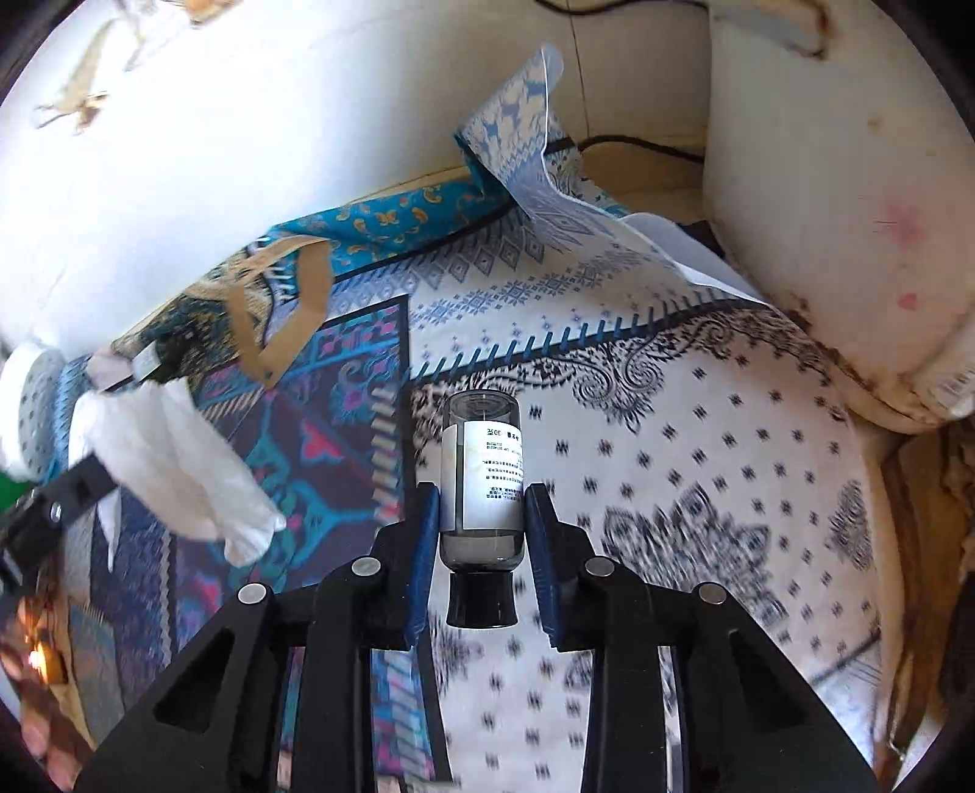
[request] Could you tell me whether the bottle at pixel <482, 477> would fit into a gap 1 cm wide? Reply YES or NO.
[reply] NO.
